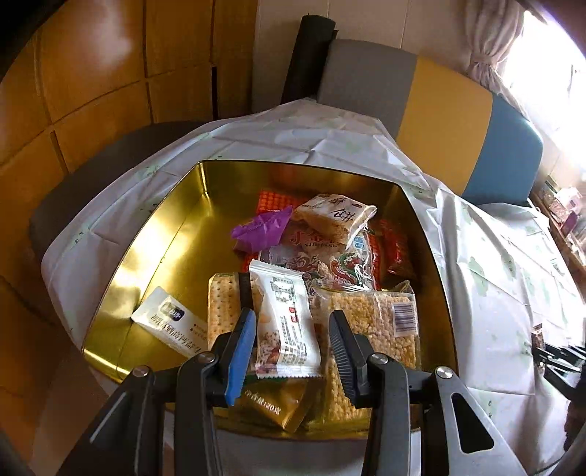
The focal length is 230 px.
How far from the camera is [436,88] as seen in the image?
1.856 feet

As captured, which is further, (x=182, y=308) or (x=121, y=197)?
(x=121, y=197)

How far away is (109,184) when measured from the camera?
320mm

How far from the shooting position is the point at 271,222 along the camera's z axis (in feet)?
0.630

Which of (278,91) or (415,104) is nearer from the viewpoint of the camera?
(415,104)

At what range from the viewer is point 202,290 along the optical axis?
20.2 cm

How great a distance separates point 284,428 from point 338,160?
0.399m

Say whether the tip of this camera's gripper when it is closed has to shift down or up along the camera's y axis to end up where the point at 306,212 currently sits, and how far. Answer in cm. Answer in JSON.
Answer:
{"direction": "up", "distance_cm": 8.0}

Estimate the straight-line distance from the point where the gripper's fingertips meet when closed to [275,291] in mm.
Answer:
34

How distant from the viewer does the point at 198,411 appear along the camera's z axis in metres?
0.048

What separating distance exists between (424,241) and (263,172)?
0.209m

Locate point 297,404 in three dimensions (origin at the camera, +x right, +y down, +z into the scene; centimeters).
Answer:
(0.5, 10.3, 13.1)

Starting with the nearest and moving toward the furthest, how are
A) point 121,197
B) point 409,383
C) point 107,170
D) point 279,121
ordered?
point 409,383 → point 121,197 → point 107,170 → point 279,121

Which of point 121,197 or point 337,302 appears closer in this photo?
point 337,302

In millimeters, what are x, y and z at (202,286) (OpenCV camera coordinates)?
(-85, 30, 205)

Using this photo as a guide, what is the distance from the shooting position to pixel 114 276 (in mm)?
144

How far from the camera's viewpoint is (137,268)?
17.6cm

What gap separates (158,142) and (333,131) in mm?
433

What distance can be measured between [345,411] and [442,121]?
1.000 metres

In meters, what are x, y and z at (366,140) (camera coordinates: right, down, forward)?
(0.178, -0.270, 0.457)

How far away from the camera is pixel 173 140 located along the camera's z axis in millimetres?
445

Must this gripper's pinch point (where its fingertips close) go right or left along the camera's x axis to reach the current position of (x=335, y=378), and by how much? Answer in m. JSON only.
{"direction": "right", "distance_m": 0.030}

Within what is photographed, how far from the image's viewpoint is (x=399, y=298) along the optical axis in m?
0.157

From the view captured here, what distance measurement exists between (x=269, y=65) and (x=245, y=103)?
28.1cm

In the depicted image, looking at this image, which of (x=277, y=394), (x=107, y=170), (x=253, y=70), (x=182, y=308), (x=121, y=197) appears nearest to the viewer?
(x=277, y=394)

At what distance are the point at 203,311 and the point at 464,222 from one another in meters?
0.412

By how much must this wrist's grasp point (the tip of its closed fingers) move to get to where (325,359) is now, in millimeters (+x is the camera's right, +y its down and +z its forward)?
(24, 36, 11)
